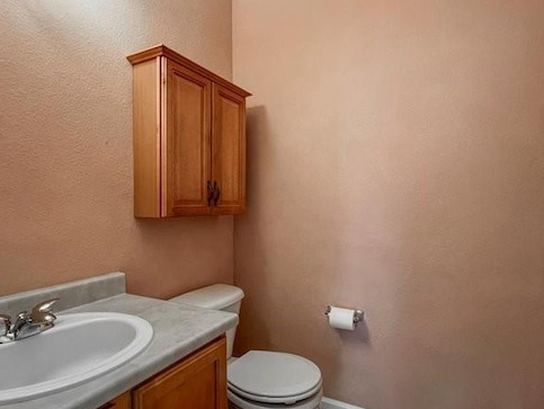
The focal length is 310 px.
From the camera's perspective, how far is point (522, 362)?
4.59 feet

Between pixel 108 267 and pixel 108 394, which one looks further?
pixel 108 267

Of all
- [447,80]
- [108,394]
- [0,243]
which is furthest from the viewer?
[447,80]

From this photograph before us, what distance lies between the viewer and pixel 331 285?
5.84ft

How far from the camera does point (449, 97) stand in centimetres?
152

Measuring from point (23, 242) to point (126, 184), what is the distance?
448 mm

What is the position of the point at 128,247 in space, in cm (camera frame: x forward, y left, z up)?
(139, 65, -20)

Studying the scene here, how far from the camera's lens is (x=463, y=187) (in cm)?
149

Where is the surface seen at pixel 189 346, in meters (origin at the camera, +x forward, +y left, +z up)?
(0.88, 0.24, -0.41)

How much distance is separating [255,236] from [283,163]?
1.65 feet

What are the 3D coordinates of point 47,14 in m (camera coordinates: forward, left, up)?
(1.12, 0.81, 0.68)

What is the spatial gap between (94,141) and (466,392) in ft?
6.74

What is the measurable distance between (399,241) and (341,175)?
0.47 meters

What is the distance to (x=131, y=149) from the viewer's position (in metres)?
1.40

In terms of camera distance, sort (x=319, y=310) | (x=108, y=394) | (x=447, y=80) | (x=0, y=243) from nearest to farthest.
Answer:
(x=108, y=394) < (x=0, y=243) < (x=447, y=80) < (x=319, y=310)

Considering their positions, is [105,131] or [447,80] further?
[447,80]

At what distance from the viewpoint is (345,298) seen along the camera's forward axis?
1742 mm

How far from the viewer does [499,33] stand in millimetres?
1435

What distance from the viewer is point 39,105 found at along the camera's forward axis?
108 centimetres

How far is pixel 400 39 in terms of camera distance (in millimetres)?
1620

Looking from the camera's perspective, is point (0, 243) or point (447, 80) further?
point (447, 80)

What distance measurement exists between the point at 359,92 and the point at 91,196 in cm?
142

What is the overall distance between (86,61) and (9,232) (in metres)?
0.71
